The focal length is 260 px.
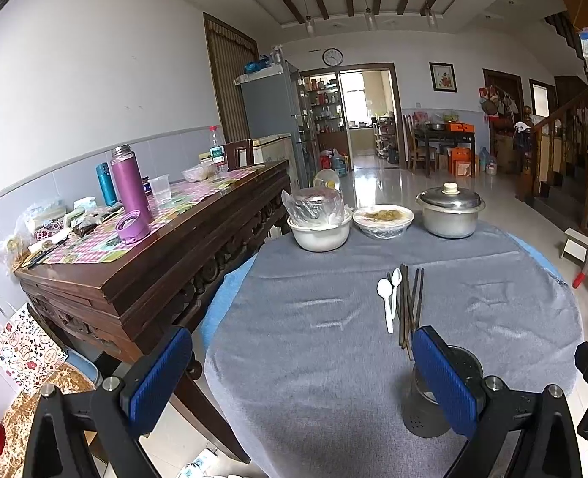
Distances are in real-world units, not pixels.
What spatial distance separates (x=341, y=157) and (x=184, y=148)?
3.111m

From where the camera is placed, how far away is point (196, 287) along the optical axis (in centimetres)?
55.2

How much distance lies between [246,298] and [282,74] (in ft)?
9.607

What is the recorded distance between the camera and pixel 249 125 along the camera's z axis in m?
3.022

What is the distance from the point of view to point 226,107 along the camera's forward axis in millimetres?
2571

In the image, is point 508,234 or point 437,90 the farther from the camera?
point 437,90

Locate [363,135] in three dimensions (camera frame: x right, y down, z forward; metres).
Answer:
(1.361, -2.067, 4.738)

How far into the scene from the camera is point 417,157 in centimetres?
409.4

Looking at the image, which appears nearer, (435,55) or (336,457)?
(336,457)

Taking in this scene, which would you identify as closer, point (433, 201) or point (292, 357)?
point (292, 357)

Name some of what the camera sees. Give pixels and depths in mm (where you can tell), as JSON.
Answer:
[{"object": "lidded metal pot", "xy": [450, 211], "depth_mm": 593}, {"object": "dark perforated utensil holder", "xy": [434, 403]}, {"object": "grey tablecloth", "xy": [322, 343], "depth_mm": 407}, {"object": "plastic-wrapped dish", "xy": [317, 208], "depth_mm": 654}, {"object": "cluttered wooden sideboard", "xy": [153, 259], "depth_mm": 409}]

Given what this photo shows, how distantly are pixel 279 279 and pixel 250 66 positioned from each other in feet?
9.805

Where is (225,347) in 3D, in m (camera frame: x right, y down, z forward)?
(-0.124, 0.193, 0.428)

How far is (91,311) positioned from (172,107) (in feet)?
6.318

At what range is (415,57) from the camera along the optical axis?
3.439 m

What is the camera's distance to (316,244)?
68.6 centimetres

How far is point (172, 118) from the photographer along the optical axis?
1.746 m

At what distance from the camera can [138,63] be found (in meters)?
1.297
